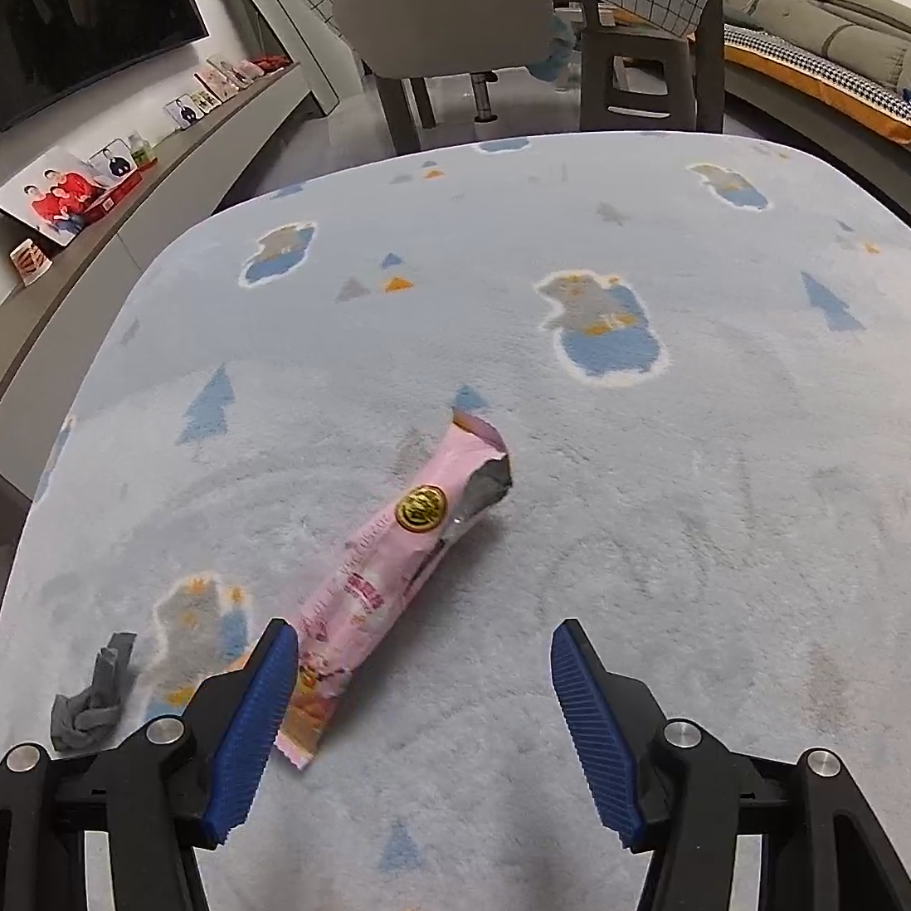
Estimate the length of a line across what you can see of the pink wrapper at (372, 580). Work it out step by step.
Physical size ≈ 2.4 cm
Edge pixels: (342, 558), (406, 605)
Size in the image = √((406 - 342)² + (605 - 558)²) = 79 px
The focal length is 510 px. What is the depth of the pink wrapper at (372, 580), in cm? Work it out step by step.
Distance = focal length × physical size / size in the image = 510 × 2.4 / 79 = 15.5 cm
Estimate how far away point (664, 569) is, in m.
0.160
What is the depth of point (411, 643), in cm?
16.6
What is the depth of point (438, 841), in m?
0.132
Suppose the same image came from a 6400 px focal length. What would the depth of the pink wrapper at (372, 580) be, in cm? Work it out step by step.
Distance = focal length × physical size / size in the image = 6400 × 2.4 / 79 = 194.4 cm
